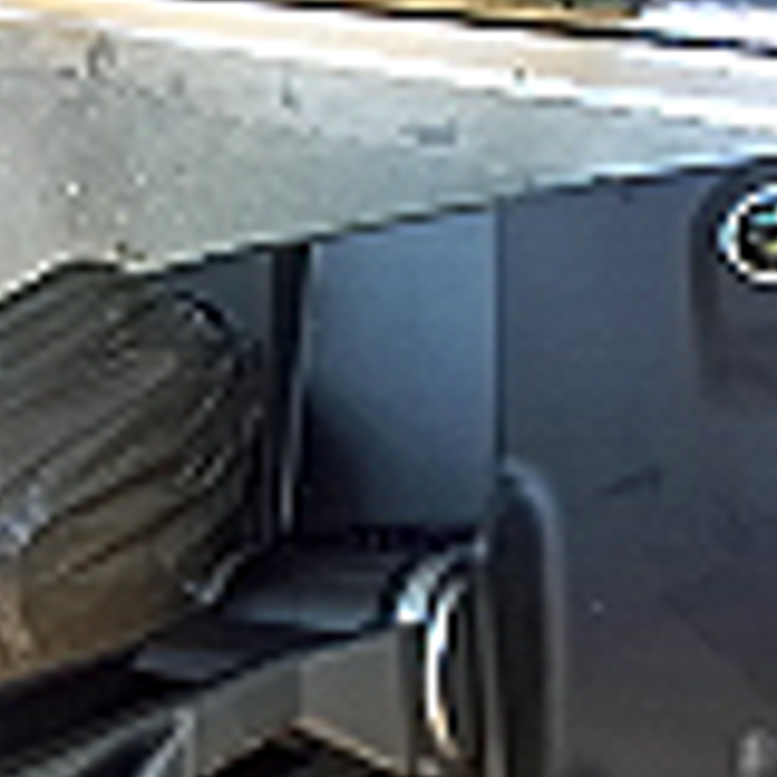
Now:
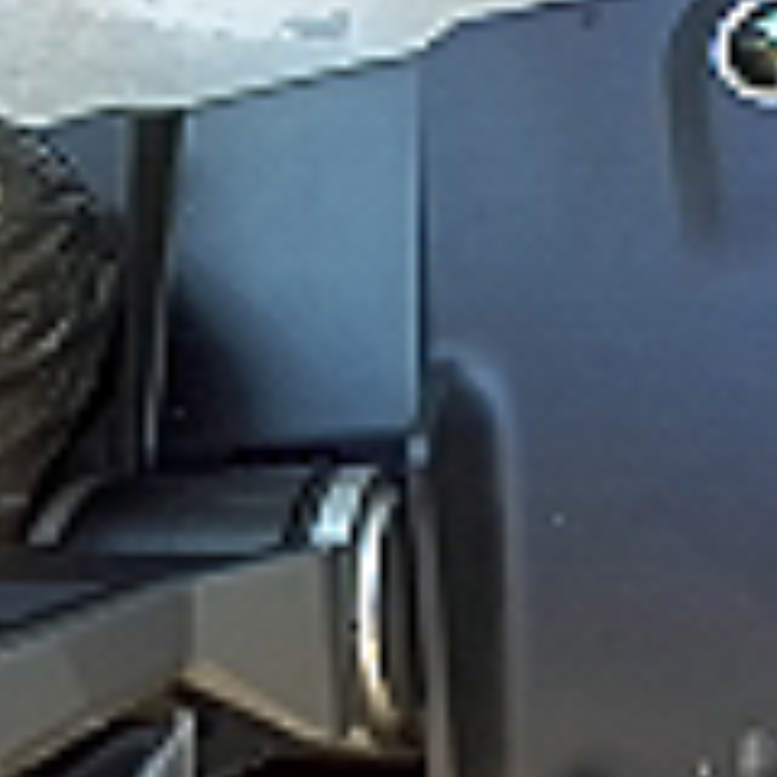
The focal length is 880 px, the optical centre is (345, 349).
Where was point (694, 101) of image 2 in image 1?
[707, 277]
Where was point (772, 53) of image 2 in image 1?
[764, 243]
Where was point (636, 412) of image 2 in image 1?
[655, 528]
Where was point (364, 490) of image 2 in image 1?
[440, 577]
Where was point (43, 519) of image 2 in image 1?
[207, 587]
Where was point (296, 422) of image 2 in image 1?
[397, 506]
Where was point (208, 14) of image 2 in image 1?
[339, 121]
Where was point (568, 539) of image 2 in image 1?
[603, 624]
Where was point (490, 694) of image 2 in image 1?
[536, 742]
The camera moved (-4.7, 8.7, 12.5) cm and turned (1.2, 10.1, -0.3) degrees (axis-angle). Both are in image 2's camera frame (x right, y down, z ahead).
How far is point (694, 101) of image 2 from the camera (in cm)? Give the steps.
Match in image 1: (707, 277)
Lens distortion: small
Without the rotation = (707, 277) rotated by (-1.2, -10.1, 0.3) degrees = (536, 300)
Disparity in y = 300 − 101 = 199 px
Pixels from centre = 300 − 349 = -49 px
Depth = (focal length × move down − pixels from centre × move ahead) ÷ disparity = (880 × 8.7 − (-49) × 12.5) ÷ 199 = (7656 − (-612.5)) ÷ 199 = 8268.5 ÷ 199 = 41.6 cm
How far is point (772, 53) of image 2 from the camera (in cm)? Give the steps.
Match in image 1: (764, 243)
Lens distortion: small
Without the rotation = (764, 243) rotated by (-1.2, -10.1, 0.3) degrees = (587, 269)
Disparity in y = 269 − 53 = 216 px
Pixels from centre = 269 − 349 = -80 px
Depth = (focal length × move down − pixels from centre × move ahead) ÷ disparity = (880 × 8.7 − (-80) × 12.5) ÷ 216 = (7656 − (-1000)) ÷ 216 = 8656 ÷ 216 = 40.1 cm
